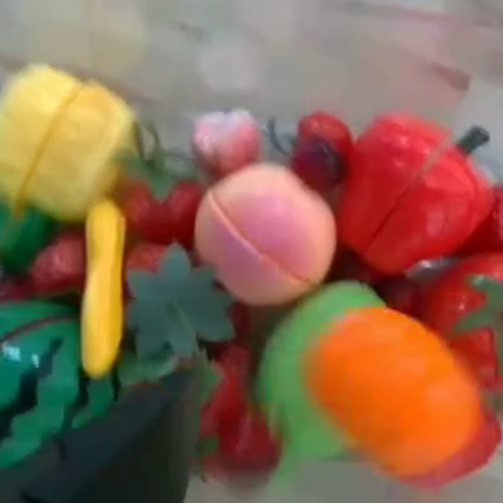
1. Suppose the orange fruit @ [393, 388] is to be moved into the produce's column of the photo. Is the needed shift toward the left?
Yes.
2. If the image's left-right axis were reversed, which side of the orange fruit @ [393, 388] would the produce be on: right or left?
Right.
